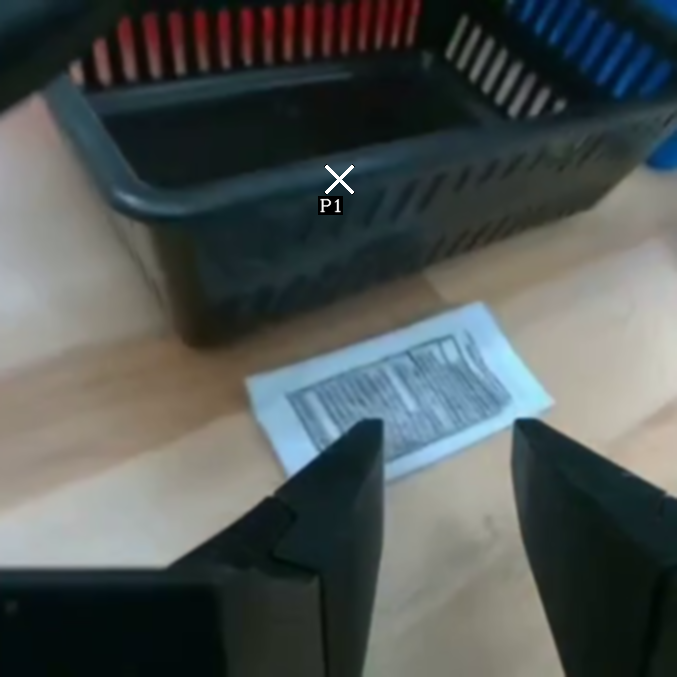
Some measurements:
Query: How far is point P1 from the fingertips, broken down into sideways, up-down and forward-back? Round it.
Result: Shift 2 centimetres left, 5 centimetres up and 1 centimetre back.
